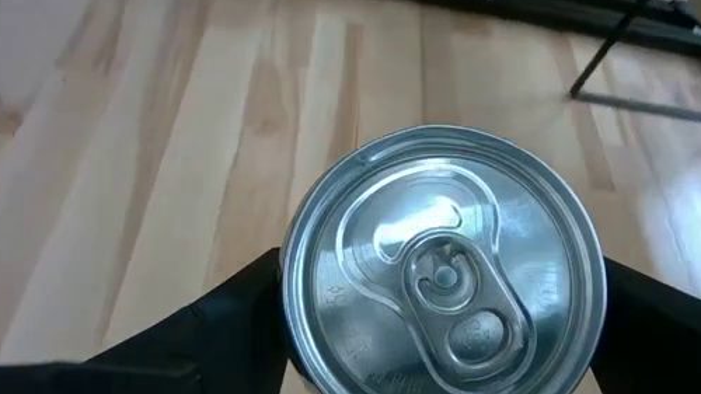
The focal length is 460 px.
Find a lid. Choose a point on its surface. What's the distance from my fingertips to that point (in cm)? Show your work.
Where the fingertips would meet: pixel (446, 271), depth ≈ 10.9 cm
Lid: pixel (443, 267), depth ≈ 7.5 cm
Ahead = object depth - fingertip depth = 7.5 - 10.9 = -3.4 cm
Right of the fingertips ≈ -0.4 cm
Down from the fingertips ≈ -0.6 cm
Distance = sqrt(ahead^2 + right^2 + down^2) = sqrt((-3.4)^2 + (-0.4)^2 + (-0.6)^2) = 3.5 cm
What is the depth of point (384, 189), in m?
0.079
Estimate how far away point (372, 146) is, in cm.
8.1
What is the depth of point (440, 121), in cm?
37.9
